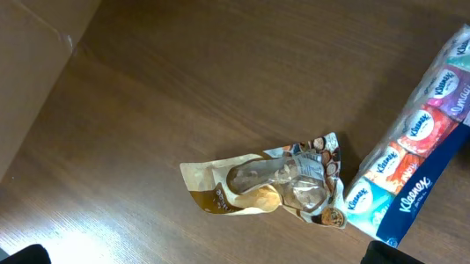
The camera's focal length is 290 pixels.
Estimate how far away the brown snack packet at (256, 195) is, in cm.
37.0
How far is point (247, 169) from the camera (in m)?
0.407
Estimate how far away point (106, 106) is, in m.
0.508
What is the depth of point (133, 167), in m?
0.475
